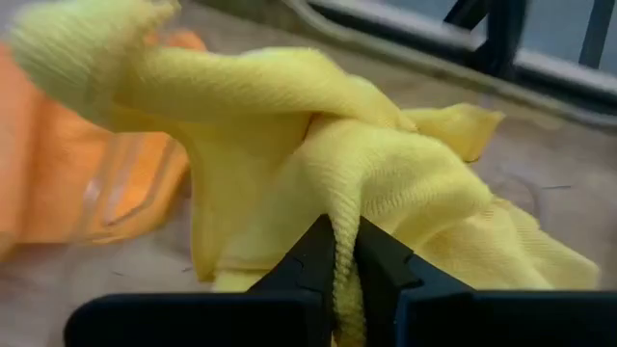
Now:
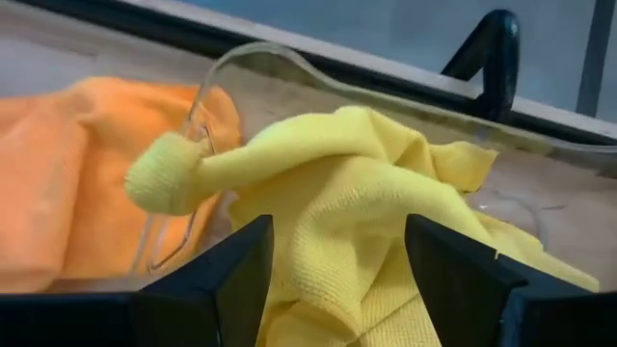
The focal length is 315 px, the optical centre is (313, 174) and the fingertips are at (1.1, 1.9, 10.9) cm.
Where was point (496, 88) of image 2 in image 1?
[500, 36]
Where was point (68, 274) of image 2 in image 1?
[27, 237]
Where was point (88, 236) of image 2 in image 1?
[48, 198]
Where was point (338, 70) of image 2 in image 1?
[331, 11]
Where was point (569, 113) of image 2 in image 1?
[574, 66]
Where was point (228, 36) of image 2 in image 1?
out of view
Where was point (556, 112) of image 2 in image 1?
[562, 65]
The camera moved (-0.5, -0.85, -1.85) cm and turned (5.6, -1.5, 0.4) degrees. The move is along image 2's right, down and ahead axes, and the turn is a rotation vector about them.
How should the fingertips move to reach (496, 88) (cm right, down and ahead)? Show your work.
Match in image 1: (500, 36)
Lens distortion: small
Corrected for the turn = (500, 36) rotated by (-5.6, 1.5, -0.4) degrees = (503, 68)
Disparity in y = 68 − 88 = -20 px
Pixels from centre = 68 − 174 = -106 px
Depth = (focal length × move down − pixels from centre × move ahead) / disparity = (315 × (-0.85) − (-106) × (-1.85)) / (-20) = (-267.75 − 196.1) / (-20) = -463.85 / (-20) = 23.2 cm
Right of the camera = (x − centre x) × depth / focal length = (496 − 313) × 23.2 / 315 = 13.5 cm
Down from the camera = (y − centre y) × depth / focal length = (88 − 174) × 23.2 / 315 = -6.3 cm
From the fingertips = (right, down, depth) − fingertips = (13.5, -6.3, 23.2) − (1.1, 1.9, 10.9) = (12.4, -8.2, 12.3) cm
Would the fingertips close on that exact spot? no
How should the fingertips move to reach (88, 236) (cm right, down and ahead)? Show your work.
Match in image 1: (48, 198)
Lens distortion: small
Corrected for the turn = (48, 198) rotated by (-5.6, 1.5, -0.4) degrees = (59, 230)
Disparity in x = 59 − 88 = -29 px
Pixels from centre = 59 − 313 = -254 px
Depth = (focal length × move right − pixels from centre × move ahead) / disparity = (315 × (-0.5) − (-254) × (-1.85)) / (-29) = (-157.5 − 469.9) / (-29) = -627.4 / (-29) = 21.6 cm
Right of the camera ≈ -15.7 cm
Down from the camera ≈ 4.3 cm
From the fingertips = (right, down, depth) − fingertips = (-15.7, 4.3, 21.6) − (1.1, 1.9, 10.9) = (-16.8, 2.4, 10.7) cm
Would the fingertips close on that exact spot? no
